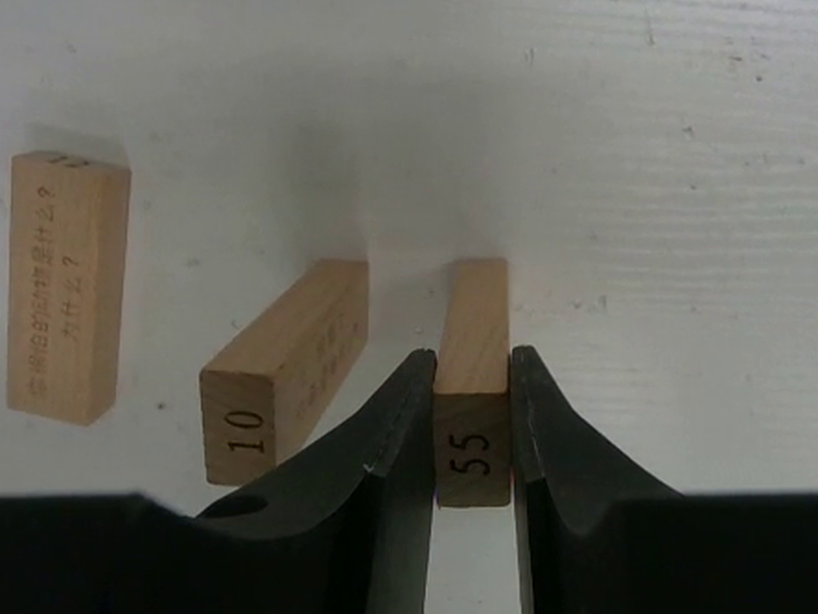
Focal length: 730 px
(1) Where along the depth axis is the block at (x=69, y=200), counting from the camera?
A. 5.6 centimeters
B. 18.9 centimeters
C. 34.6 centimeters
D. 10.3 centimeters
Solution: B.
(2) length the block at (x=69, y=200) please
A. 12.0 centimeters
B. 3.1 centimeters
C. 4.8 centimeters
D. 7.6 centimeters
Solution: D.
